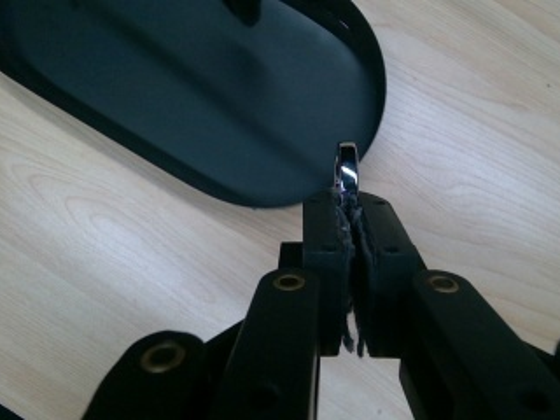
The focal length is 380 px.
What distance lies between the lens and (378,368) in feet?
0.833

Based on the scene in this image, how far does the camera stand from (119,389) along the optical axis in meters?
0.053

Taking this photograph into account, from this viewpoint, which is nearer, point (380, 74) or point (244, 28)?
point (380, 74)

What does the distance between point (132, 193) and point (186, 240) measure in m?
0.050

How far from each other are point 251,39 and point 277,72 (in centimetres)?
3.0

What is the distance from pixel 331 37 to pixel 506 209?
6.74 inches

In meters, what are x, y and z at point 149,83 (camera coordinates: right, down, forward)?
(-0.090, -0.088, 0.272)

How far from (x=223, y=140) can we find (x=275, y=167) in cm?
4.0

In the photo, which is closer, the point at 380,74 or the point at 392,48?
the point at 380,74

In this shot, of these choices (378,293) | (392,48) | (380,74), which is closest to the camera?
(378,293)

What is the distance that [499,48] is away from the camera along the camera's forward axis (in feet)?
0.845

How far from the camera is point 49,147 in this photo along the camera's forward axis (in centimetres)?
27.8

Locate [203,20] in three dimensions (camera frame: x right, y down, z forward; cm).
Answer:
(-5.2, -13.3, 27.0)

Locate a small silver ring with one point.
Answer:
(345,167)

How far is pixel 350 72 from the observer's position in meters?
0.261

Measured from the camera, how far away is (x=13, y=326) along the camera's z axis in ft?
0.899

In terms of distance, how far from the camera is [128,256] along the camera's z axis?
270 mm

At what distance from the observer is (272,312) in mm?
67
